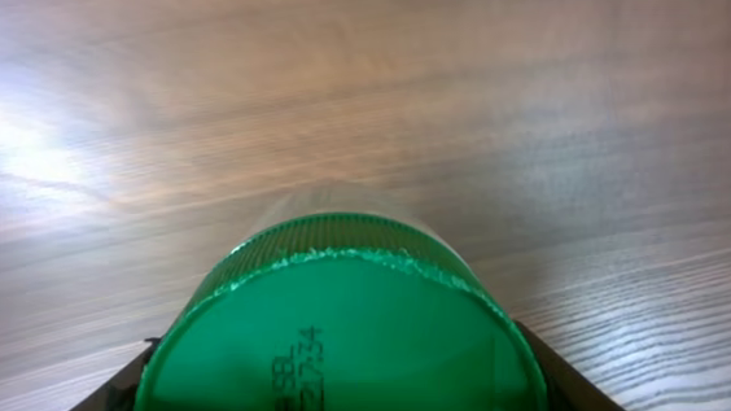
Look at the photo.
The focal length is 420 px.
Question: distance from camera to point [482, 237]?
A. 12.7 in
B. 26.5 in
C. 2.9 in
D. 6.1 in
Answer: A

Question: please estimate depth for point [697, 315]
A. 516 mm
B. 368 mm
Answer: B

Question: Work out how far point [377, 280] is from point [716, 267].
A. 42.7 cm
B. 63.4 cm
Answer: A

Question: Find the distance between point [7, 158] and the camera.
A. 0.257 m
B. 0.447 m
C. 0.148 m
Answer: A

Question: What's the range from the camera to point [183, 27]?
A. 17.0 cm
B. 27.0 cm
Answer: B

